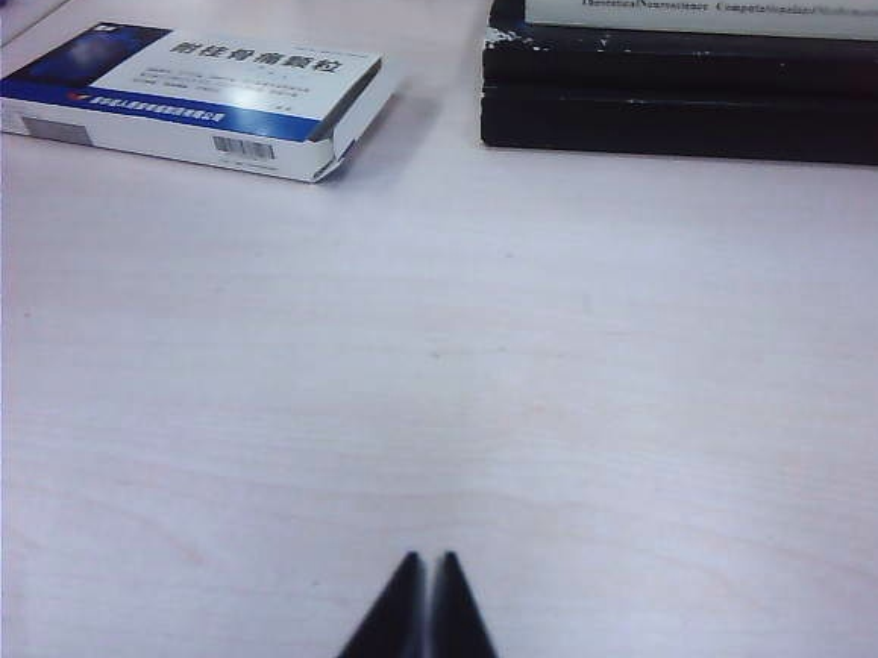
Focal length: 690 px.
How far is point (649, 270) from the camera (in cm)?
28.3
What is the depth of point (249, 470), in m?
0.22
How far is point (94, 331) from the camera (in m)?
0.26
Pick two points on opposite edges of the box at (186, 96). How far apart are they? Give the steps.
True size ~ 19.4 cm
Edges: (12, 73), (368, 121)
Apparent size = sqrt((368 - 12)**2 + (121 - 73)**2) = 359 px
